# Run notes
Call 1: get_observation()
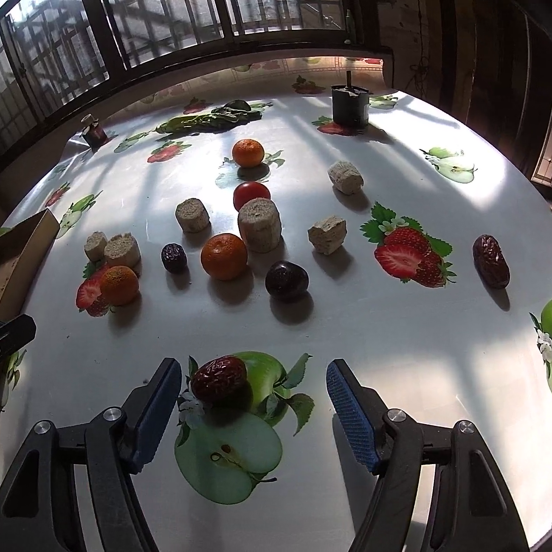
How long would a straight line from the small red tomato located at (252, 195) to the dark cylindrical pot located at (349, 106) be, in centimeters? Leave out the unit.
24.7
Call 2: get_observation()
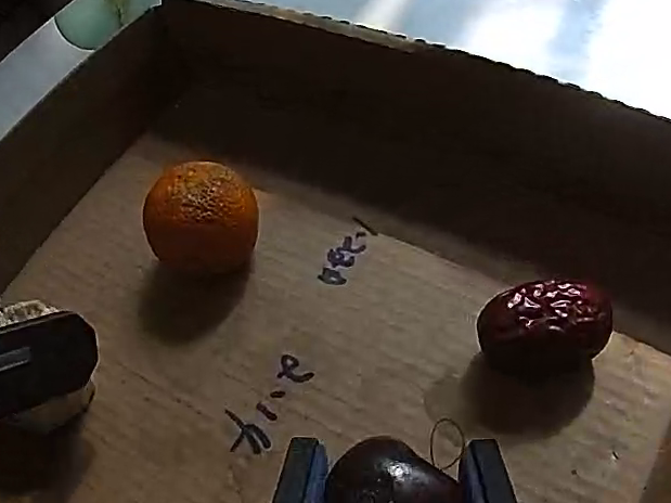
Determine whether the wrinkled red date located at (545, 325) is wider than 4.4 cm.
No
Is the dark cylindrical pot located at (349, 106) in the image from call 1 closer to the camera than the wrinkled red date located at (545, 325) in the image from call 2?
No
